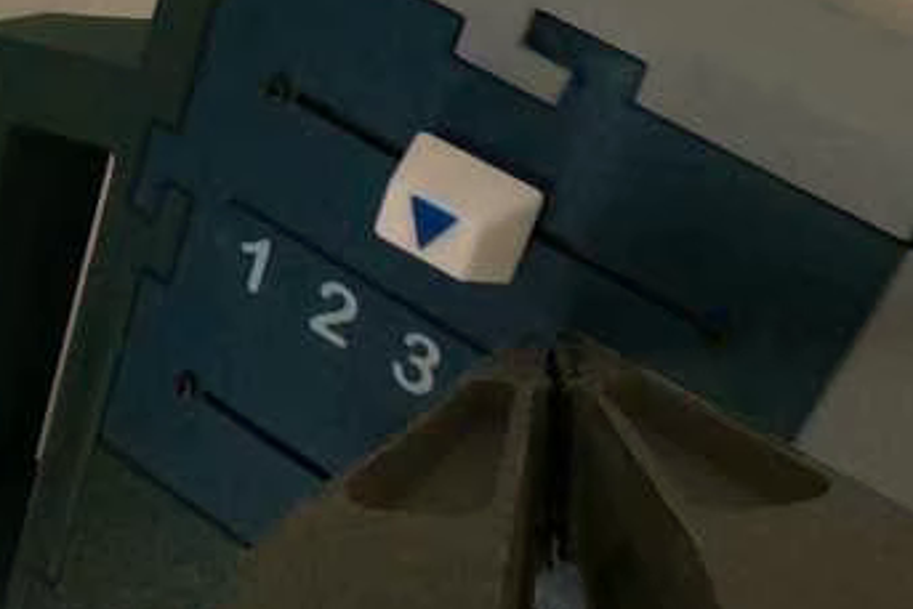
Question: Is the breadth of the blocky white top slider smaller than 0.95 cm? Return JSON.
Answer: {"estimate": false}

